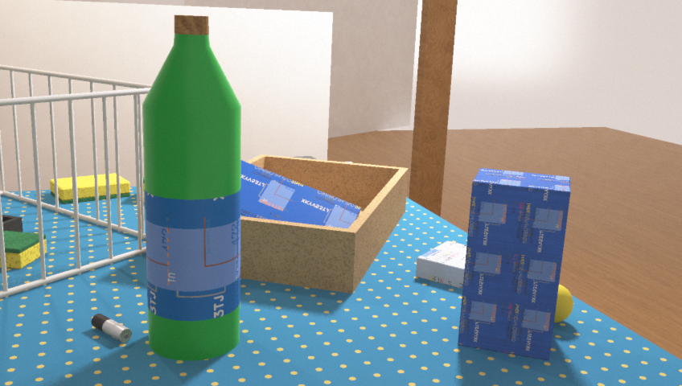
[INFO] physical length of the box located at (513, 261): 7.0 inches
[INFO] the bottle located at (192, 200) measured length: 12.3 inches
[INFO] the box located at (513, 261) grasp width: 3.4 inches
[INFO] the bottle located at (192, 200) grip opening: 3.3 inches
